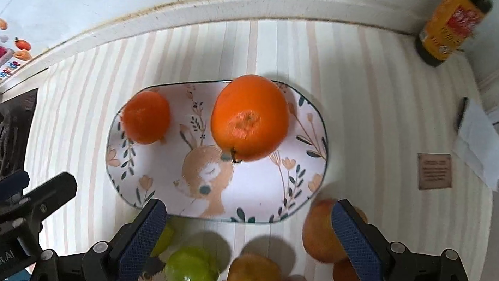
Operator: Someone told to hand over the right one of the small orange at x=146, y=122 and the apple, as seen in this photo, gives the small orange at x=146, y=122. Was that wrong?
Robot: Yes.
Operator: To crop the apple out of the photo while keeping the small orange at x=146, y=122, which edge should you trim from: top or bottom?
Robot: Bottom.
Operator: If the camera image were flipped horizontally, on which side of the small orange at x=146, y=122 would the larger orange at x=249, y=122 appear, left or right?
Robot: Left.
